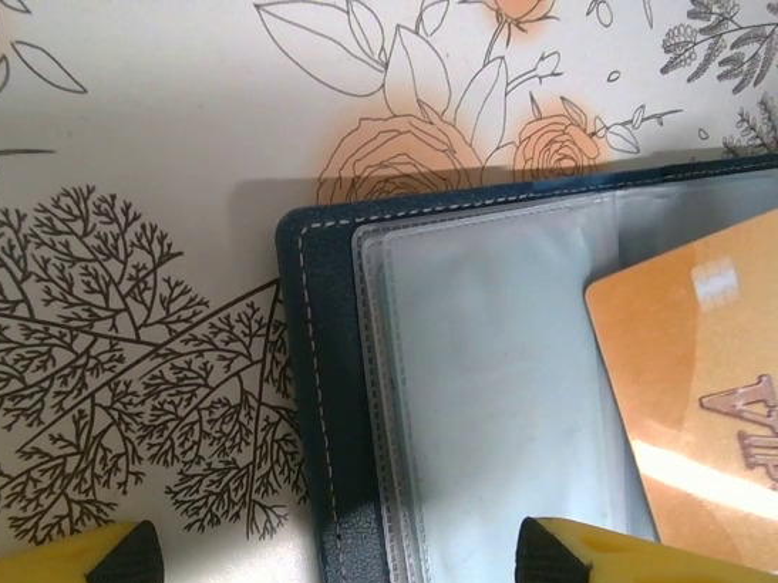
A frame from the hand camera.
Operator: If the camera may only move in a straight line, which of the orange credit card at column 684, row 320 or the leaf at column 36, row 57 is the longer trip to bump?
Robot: the orange credit card
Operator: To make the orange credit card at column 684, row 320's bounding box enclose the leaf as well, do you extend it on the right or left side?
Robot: left
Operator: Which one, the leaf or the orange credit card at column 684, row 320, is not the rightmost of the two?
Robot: the leaf
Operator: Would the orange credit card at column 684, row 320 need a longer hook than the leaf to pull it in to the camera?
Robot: yes
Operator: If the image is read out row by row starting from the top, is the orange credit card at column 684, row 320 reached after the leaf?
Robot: yes
